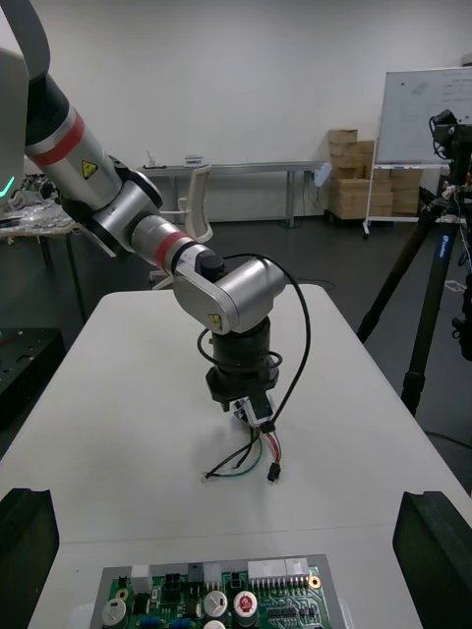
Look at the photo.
From where the picture was taken, point 381,569 is about 0.47 meters away.
The distance from point 249,124 to point 319,329 is 4.26 meters.
Point 250,239 and point 319,329 differ in depth, and the closer of them is point 319,329.
The straight-line distance between point 381,569 and point 218,221 is 4.88 meters.
The vector from point 250,239 to point 65,199 has a length of 3.91 meters.
Point 249,124 is at a depth of 4.59 meters.
The depth of point 218,221 minus the depth of point 65,199 comes out to 4.52 meters.
Point 83,281 appears at a camera distance of 3.32 meters.
